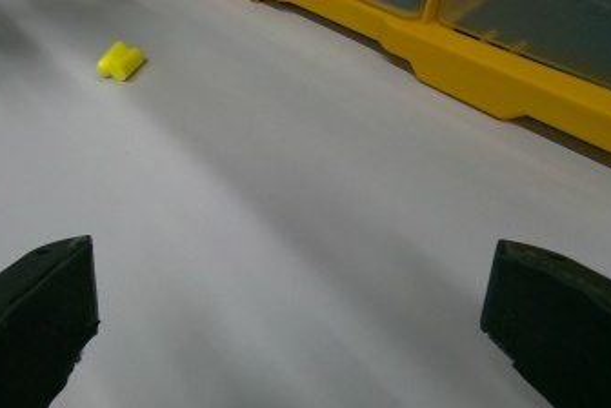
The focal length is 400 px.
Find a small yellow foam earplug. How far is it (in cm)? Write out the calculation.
Pixel: (122, 59)
Endpoints: (105, 76), (134, 47)
Apparent span = √((134 - 105)² + (76 - 47)²) = 41 px
Physical span ≈ 2.5 cm
Distance = focal length × physical span / apparent span = 400 × 2.5 / 41 = 24.4 cm
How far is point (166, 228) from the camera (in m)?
0.174
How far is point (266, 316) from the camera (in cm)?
14.5
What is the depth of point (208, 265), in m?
0.160
